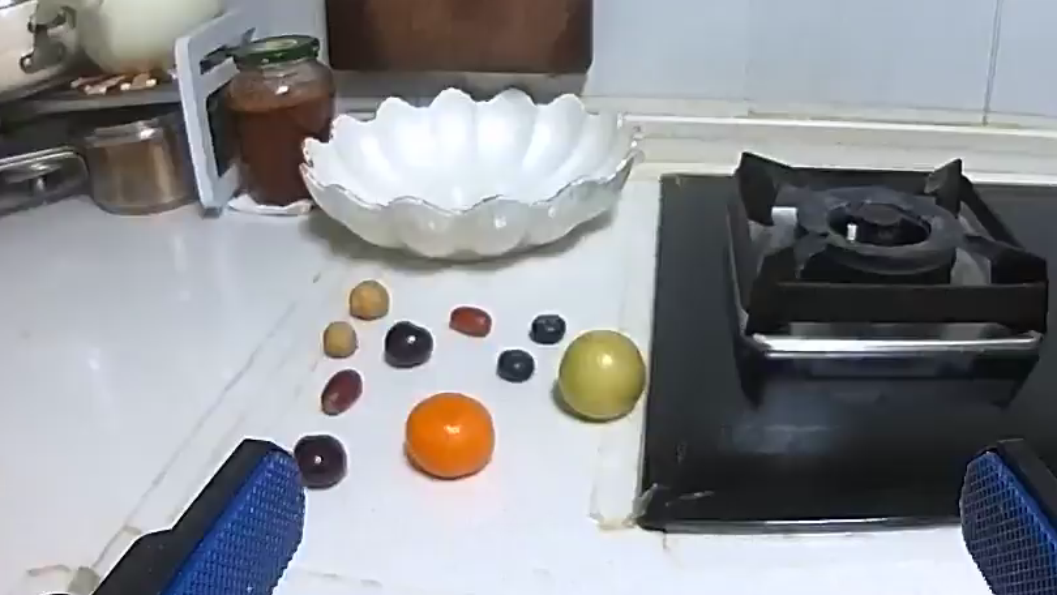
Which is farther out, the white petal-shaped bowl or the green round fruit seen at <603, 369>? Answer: The white petal-shaped bowl.
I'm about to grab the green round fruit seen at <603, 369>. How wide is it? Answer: ~47 millimeters.
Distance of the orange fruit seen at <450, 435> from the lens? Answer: ~378 millimeters.
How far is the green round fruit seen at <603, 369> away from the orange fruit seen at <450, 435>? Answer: ~88 millimeters.
